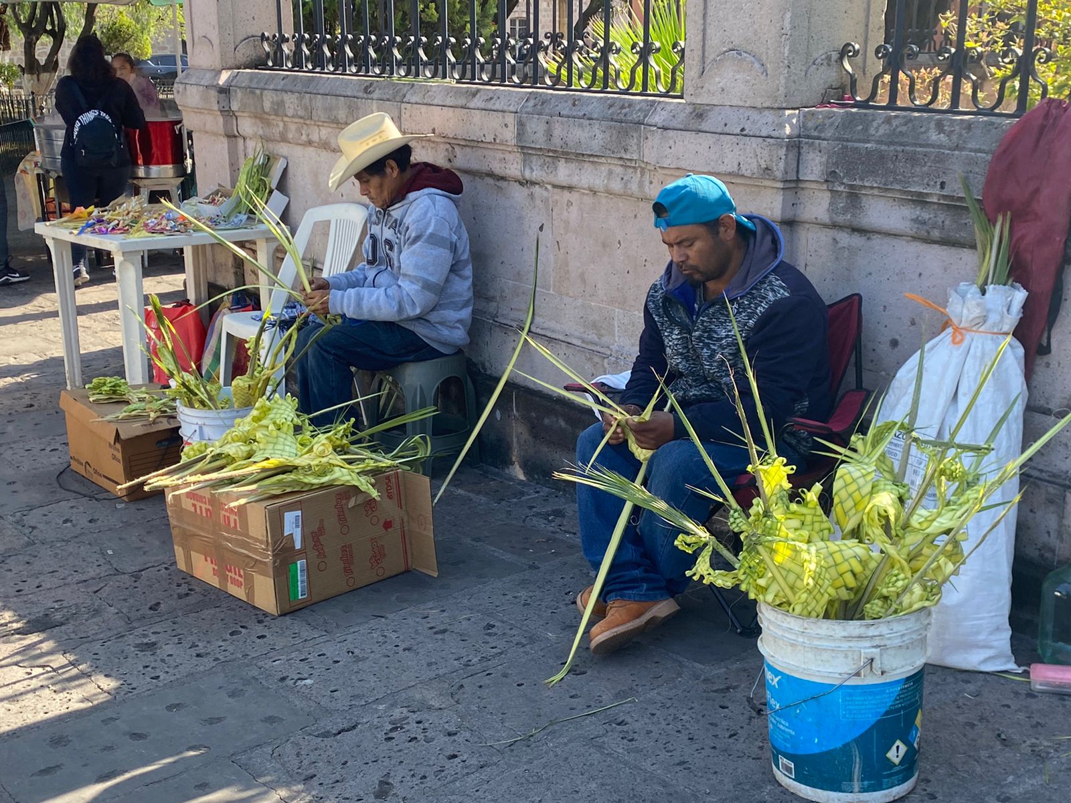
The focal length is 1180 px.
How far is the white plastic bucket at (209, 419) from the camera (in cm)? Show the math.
Edge pixels: (179, 430), (251, 407)
Actual size ~ 29.7 cm
Apparent size = sqrt((251 - 179)**2 + (430 - 407)**2) = 76 px
Distance = focal length * actual size / apparent size = 1180 * 29.7 / 76 = 461.1 cm
